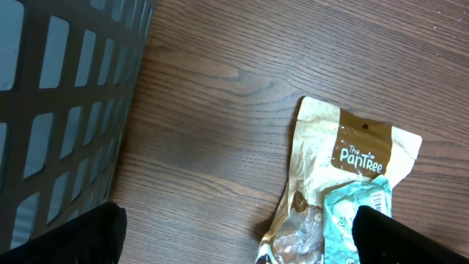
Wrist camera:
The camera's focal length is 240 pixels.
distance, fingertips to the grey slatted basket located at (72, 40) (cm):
11
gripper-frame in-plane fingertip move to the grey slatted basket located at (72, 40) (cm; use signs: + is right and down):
[-7, -6]
